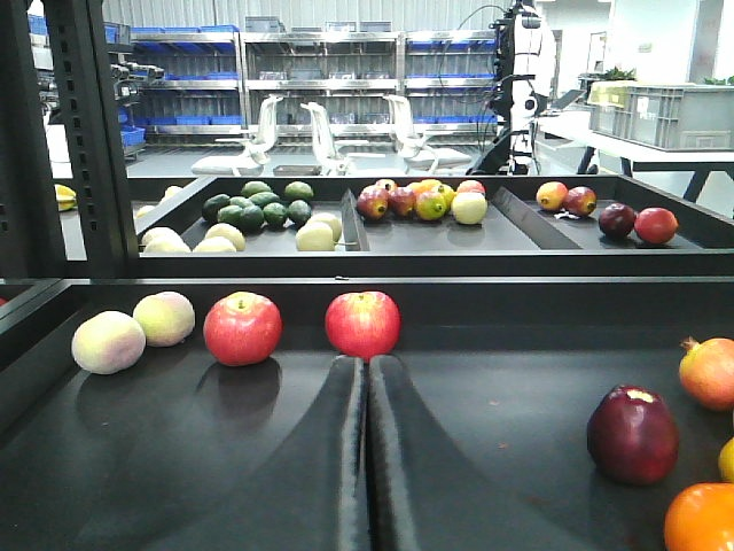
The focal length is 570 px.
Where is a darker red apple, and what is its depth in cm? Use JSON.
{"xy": [243, 326], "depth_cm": 69.9}
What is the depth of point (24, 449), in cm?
57.8
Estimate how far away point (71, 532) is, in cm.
47.5
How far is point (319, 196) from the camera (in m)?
1.627
